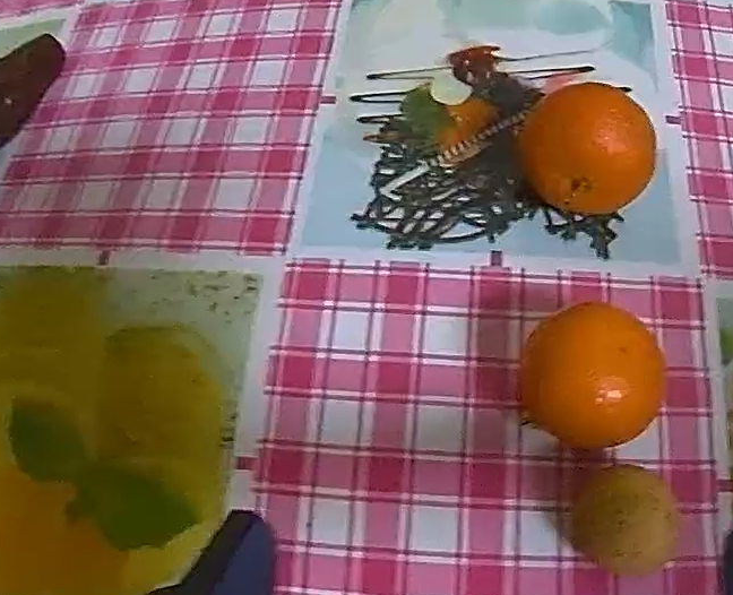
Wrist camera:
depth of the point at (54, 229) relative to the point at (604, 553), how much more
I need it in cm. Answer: Approximately 8.1 cm
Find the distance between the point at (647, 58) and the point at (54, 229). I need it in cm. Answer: Approximately 22.0 cm
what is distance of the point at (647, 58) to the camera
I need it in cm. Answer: Approximately 23.0 cm
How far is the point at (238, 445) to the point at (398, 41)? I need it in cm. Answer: Approximately 15.3 cm
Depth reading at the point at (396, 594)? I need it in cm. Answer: Approximately 16.2 cm
